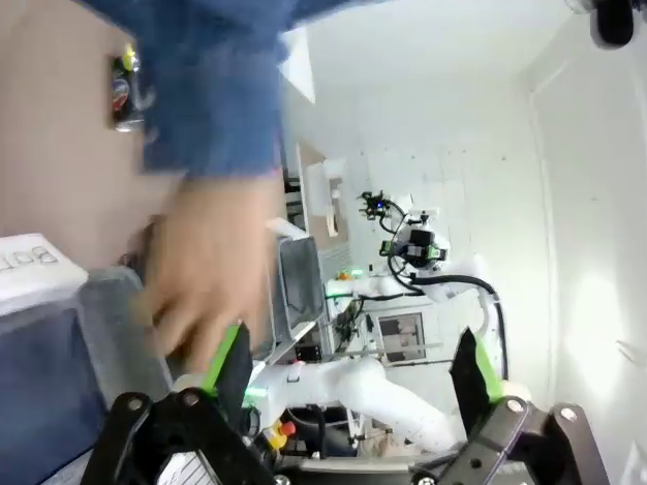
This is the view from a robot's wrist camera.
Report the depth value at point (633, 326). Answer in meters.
Approx. 1.672 m.

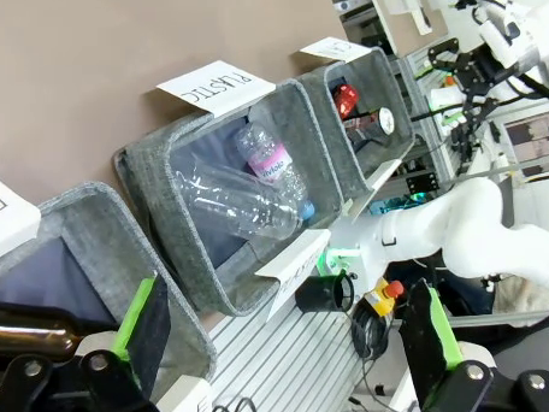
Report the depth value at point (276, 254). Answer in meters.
Approx. 0.619 m.

